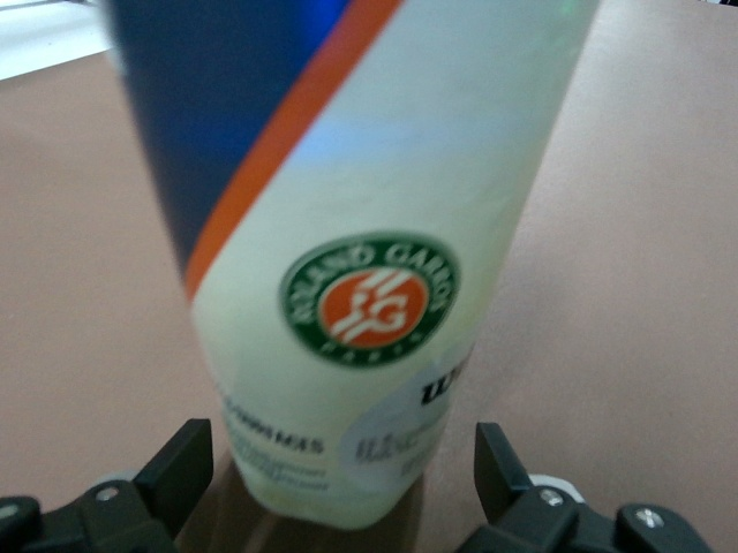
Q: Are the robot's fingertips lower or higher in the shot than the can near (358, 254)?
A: lower
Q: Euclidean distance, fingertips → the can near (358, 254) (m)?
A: 0.124 m
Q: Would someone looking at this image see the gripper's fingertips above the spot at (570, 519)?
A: yes
